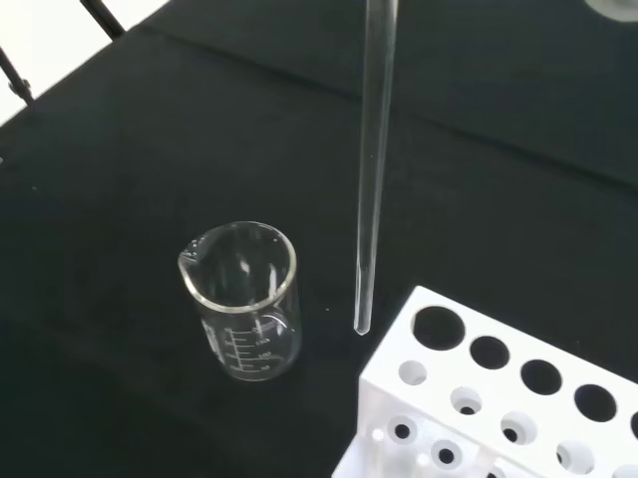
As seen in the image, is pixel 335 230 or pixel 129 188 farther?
pixel 129 188

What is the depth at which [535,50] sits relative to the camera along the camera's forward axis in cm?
66.2

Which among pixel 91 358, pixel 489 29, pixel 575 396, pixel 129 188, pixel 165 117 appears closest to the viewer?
pixel 575 396

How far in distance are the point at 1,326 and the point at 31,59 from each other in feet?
2.901

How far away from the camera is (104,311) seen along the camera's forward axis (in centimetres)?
46.9

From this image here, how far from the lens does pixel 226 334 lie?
37.6cm

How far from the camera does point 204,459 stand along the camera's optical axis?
1.292 ft

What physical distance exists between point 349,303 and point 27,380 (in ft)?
0.775

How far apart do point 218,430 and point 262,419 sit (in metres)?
0.029

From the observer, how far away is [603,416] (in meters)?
0.325

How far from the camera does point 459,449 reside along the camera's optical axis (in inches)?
15.27

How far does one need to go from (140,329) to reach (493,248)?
0.284 meters

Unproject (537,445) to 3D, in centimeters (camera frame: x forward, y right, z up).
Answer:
(30.5, 10.7, -10.2)

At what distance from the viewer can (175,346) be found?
1.467 feet

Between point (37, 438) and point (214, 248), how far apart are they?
6.81 inches

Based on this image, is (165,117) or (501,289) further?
(165,117)

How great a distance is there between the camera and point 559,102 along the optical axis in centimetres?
60.6

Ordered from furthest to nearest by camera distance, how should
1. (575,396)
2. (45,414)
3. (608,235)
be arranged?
(608,235)
(45,414)
(575,396)

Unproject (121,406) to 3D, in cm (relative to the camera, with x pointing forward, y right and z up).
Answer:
(41.9, -13.7, -11.4)

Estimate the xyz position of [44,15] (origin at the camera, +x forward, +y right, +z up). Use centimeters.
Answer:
(112.1, -50.6, 41.1)

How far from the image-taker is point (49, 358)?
444 mm

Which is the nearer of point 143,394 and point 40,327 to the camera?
point 143,394

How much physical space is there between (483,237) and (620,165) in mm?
154
